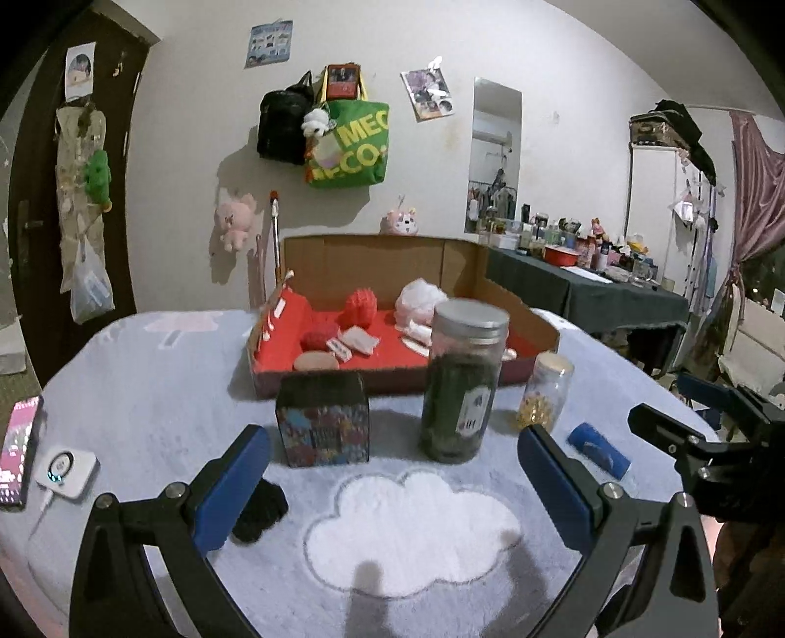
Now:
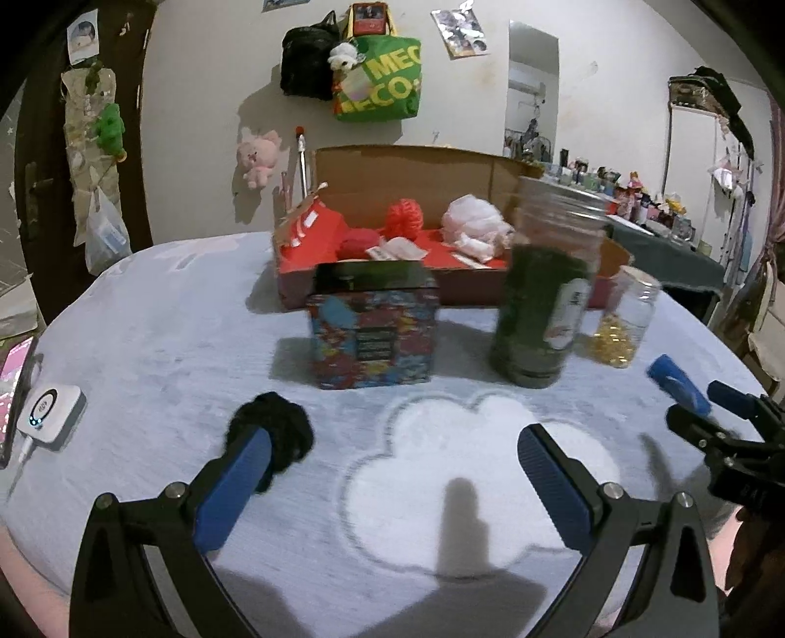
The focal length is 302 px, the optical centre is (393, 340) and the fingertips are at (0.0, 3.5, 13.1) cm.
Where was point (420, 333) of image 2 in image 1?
[358, 431]
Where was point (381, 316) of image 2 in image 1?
[328, 421]
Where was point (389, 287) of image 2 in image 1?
[332, 403]
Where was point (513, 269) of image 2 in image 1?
[429, 378]
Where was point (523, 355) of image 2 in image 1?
[441, 442]
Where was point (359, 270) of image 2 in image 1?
[311, 385]
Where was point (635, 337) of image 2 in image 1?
[552, 412]
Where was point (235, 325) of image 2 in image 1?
[221, 411]
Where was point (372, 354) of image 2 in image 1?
[324, 445]
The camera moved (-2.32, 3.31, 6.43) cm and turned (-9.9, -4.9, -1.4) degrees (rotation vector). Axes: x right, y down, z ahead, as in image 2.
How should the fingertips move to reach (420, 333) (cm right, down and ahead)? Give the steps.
Same point in image 1: (358, 431)
Lens distortion: too large to triangulate
Estimated depth ≈ 16.6 cm
Right of the camera = (x − centre x) × depth ÷ focal length = (420 − 393) × 16.6 ÷ 302 = 1.5 cm
Down from the camera = (y − centre y) × depth ÷ focal length = (333 − 340) × 16.6 ÷ 302 = -0.4 cm
From the fingertips = (right, down, depth) − fingertips = (1.5, -0.4, 16.6) − (0.0, 3.5, 13.1) = (1.5, -3.9, 3.5) cm
Between the fingers? no
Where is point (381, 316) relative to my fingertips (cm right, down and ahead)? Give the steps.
Same point in image 1: (328, 421)
Lens distortion: too large to triangulate
Estimated depth ≈ 15.6 cm
Right of the camera = (x − centre x) × depth ÷ focal length = (381 − 393) × 15.6 ÷ 302 = -0.6 cm
Down from the camera = (y − centre y) × depth ÷ focal length = (316 − 340) × 15.6 ÷ 302 = -1.2 cm
From the fingertips = (right, down, depth) − fingertips = (-0.6, -1.2, 15.6) − (0.0, 3.5, 13.1) = (-0.6, -4.7, 2.5) cm
Between the fingers? no
